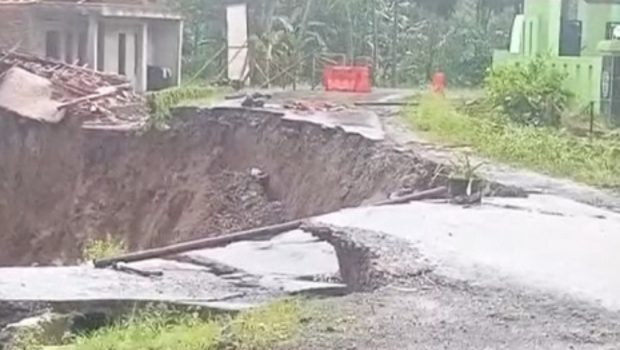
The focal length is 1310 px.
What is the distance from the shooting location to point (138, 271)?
10838 millimetres

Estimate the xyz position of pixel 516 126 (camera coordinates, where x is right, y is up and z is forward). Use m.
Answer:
(3.08, 0.73, 19.47)

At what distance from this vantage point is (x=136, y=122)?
2318 cm

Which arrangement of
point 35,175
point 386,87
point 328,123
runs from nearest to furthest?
point 328,123 < point 35,175 < point 386,87

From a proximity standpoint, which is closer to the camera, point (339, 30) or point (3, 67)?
point (3, 67)

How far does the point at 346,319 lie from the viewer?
8352 millimetres

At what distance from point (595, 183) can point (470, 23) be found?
24.3 metres

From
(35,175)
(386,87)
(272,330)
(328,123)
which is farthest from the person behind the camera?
(386,87)

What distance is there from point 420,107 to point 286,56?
1076cm

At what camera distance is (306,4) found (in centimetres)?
3701

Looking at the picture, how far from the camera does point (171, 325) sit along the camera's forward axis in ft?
29.4

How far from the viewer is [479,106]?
2228 cm

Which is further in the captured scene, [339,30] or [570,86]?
[339,30]

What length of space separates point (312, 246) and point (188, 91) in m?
14.3

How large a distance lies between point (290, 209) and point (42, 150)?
6067 mm

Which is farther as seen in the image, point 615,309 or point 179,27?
point 179,27

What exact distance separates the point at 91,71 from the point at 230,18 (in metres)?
7.08

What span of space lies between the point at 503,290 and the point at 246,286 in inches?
83.3

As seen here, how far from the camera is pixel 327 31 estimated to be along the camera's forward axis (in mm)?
38085

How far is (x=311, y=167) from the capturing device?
19.3m

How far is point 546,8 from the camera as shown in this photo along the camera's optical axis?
2345cm

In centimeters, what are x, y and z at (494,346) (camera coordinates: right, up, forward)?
(109, -102, 773)

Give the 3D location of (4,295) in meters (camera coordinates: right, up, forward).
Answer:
(-2.29, -0.91, 9.90)
